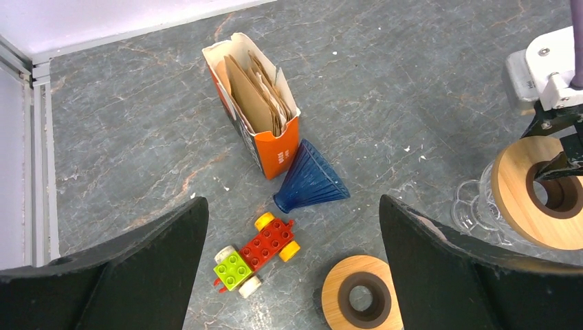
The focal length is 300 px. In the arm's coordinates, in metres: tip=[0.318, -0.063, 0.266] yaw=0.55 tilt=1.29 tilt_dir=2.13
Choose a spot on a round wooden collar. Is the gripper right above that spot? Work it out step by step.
Round wooden collar: pixel (547, 223)
Spot straight below the gripper: (299, 258)
Gap right in the picture ≈ 0.246 m
Gap up in the picture ≈ 0.020 m
Picture right, in the arm's axes = (cos(yaw), sin(yaw)) = (cos(0.55), sin(0.55)) = (0.853, 0.523)
Picture up, in the arm's axes = (-sin(yaw), cos(yaw)) = (-0.523, 0.853)
Move = gap right * picture right + gap up * picture up = 0.246 * (0.853, 0.523) + 0.020 * (-0.523, 0.853) = (0.199, 0.146) m
Target = tip + move = (0.318, -0.063) + (0.199, 0.146) = (0.517, 0.083) m
Distance to move = sqrt(0.199^2 + 0.146^2) = 0.247 m
Lined up (within 0.02 m)? 0.247 >= 0.02, so no
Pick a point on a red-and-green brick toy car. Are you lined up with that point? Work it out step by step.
Red-and-green brick toy car: pixel (239, 264)
Spot straight below the gripper: (299, 258)
Gap right in the picture ≈ -0.067 m
Gap up in the picture ≈ -0.010 m
Picture right, in the arm's axes = (cos(yaw), sin(yaw)) = (cos(0.55), sin(0.55)) = (0.853, 0.523)
Picture up, in the arm's axes = (-sin(yaw), cos(yaw)) = (-0.523, 0.853)
Move = gap right * picture right + gap up * picture up = -0.067 * (0.853, 0.523) + (-0.010) * (-0.523, 0.853) = (-0.052, -0.044) m
Target = tip + move = (0.318, -0.063) + (-0.052, -0.044) = (0.266, -0.107) m
Distance to move = sqrt((-0.052)^2 + (-0.044)^2) = 0.068 m
Lined up (within 0.02 m)? 0.068 >= 0.02, so no
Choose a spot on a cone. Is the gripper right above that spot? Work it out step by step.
Cone: pixel (312, 185)
Spot straight below the gripper: (299, 258)
Gap right in the picture ≈ 0.017 m
Gap up in the picture ≈ 0.077 m
Picture right, in the arm's axes = (cos(yaw), sin(yaw)) = (cos(0.55), sin(0.55)) = (0.853, 0.523)
Picture up, in the arm's axes = (-sin(yaw), cos(yaw)) = (-0.523, 0.853)
Move = gap right * picture right + gap up * picture up = 0.017 * (0.853, 0.523) + 0.077 * (-0.523, 0.853) = (-0.026, 0.075) m
Target = tip + move = (0.318, -0.063) + (-0.026, 0.075) = (0.292, 0.012) m
Distance to move = sqrt((-0.026)^2 + 0.075^2) = 0.079 m
Lined up (within 0.02 m)? 0.079 >= 0.02, so no
